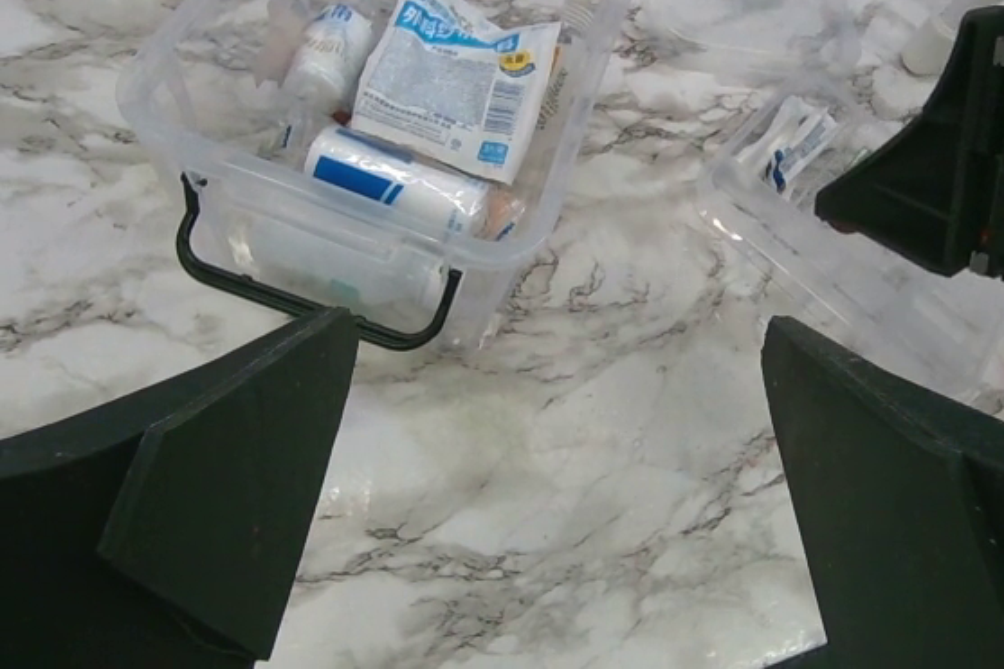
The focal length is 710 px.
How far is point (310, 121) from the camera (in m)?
0.334
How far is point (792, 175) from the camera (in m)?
0.452
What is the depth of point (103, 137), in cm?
36.5
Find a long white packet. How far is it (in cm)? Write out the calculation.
Pixel: (455, 83)
Opposite edges: (379, 45), (539, 106)
Apparent size = √((539 − 379)² + (106 − 45)²) = 171 px
Physical size ≈ 8.7 cm
Distance from the camera = focal length × physical size ÷ apparent size = 710 × 8.7 ÷ 171 = 36.1 cm
